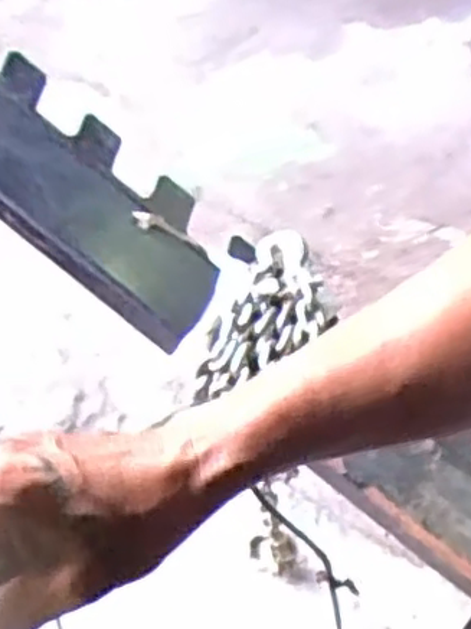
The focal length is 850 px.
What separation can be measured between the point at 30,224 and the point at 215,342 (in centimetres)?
25.1

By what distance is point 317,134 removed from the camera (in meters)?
2.16

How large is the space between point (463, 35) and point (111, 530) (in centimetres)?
229.0

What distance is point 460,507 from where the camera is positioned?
1014 millimetres

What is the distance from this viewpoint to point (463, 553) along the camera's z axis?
96.7cm

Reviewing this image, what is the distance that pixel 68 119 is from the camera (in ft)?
8.20

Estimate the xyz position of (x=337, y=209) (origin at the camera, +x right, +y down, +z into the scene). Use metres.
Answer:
(0.238, -0.228, 2.031)

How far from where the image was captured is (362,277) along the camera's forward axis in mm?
1909

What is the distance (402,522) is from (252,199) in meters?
1.12

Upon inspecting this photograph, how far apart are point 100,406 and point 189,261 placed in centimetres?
66.2

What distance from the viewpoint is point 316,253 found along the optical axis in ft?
6.40

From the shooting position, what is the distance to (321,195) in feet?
6.70

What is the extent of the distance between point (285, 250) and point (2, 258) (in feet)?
3.53

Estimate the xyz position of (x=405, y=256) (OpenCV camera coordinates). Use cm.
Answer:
(38.0, -12.1, 193.4)

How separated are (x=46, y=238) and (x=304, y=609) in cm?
76.7

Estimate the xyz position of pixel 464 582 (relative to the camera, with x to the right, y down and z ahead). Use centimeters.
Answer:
(28.1, 32.4, 98.4)

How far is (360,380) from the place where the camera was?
0.39 metres

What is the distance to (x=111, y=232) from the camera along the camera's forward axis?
102.6 cm
